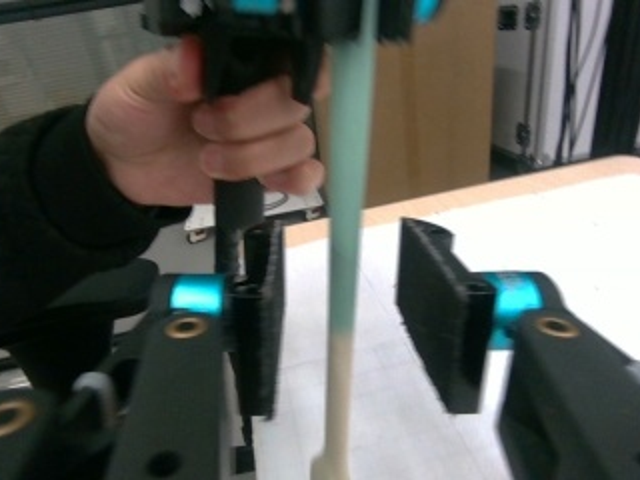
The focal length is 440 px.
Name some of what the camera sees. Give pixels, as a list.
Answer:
- stick (349,201)

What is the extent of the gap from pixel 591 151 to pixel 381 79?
0.777 metres

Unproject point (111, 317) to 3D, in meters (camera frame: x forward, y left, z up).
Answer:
(0.376, 0.186, -0.068)

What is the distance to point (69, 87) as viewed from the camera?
1.970 meters

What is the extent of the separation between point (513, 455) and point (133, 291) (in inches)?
14.52

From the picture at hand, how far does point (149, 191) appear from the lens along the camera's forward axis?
0.777ft

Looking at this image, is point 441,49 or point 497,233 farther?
point 441,49

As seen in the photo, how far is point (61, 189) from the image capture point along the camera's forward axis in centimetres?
23.3

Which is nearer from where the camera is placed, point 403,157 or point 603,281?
point 603,281

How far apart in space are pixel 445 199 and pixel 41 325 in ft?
1.608

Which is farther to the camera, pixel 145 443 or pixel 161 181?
pixel 161 181

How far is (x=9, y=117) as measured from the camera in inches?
77.26

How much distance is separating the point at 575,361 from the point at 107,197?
0.235m

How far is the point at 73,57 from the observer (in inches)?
75.72

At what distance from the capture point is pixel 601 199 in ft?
1.694

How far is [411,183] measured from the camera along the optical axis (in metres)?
1.913

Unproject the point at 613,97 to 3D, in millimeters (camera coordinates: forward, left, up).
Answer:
(1238, -811, 397)

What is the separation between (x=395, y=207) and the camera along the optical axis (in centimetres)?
60.2
